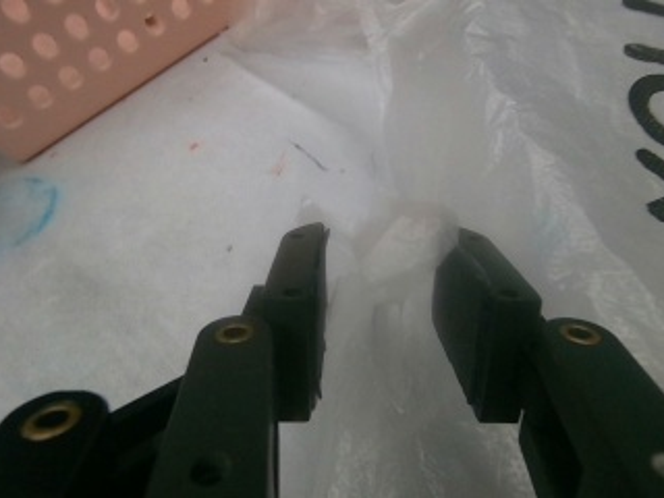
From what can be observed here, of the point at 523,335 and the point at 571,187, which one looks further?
the point at 571,187

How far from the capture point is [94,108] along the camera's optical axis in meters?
0.212

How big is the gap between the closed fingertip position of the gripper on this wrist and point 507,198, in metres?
0.045

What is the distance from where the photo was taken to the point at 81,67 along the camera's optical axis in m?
0.199

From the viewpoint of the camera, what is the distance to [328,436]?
96 mm

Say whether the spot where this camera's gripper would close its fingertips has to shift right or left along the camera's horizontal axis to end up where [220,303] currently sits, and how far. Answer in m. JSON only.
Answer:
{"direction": "left", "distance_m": 0.047}

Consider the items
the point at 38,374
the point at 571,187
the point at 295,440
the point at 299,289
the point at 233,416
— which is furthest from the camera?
the point at 38,374

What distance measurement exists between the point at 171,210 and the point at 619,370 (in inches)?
6.04

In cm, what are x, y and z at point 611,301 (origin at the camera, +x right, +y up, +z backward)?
(6.1, -1.2, -9.6)

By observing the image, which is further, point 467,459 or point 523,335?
point 467,459

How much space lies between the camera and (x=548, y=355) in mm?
63

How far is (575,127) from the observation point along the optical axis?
14.1cm

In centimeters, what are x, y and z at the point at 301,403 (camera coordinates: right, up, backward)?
(-0.5, -2.5, -7.4)

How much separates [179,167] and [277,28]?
92 millimetres

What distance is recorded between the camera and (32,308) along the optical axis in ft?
0.527

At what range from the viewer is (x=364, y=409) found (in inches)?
3.80

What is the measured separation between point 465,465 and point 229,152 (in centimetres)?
14.0

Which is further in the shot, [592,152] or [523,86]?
[523,86]

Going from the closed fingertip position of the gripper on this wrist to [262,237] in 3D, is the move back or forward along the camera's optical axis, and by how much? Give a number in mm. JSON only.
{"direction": "forward", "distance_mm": 43}

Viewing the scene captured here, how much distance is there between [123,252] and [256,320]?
0.113m

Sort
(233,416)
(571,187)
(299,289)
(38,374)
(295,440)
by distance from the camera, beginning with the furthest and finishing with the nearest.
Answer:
(38,374)
(571,187)
(295,440)
(299,289)
(233,416)

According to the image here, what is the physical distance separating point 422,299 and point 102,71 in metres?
0.185

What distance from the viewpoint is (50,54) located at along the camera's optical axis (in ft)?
0.617

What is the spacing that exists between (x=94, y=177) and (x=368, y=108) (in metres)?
0.118

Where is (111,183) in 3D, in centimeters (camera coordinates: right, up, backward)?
(-9.1, 2.7, -18.9)

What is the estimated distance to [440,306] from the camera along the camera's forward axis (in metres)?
0.095

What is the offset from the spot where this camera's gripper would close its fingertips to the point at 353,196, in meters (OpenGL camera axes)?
(-0.005, 0.025, -0.042)
